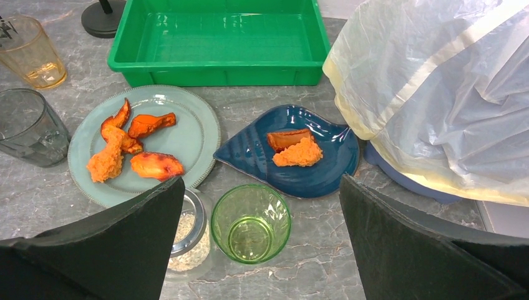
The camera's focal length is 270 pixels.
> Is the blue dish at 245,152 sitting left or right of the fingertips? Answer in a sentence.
The lateral correction needed for the blue dish at 245,152 is to the left.
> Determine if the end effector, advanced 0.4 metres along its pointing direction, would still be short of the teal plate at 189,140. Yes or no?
no
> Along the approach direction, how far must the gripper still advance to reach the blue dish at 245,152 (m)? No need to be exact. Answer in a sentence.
The axial distance from the jaws to the blue dish at 245,152 is 0.17 metres.
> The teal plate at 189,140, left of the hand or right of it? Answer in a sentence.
In the photo, the teal plate at 189,140 is found to the left of the gripper.
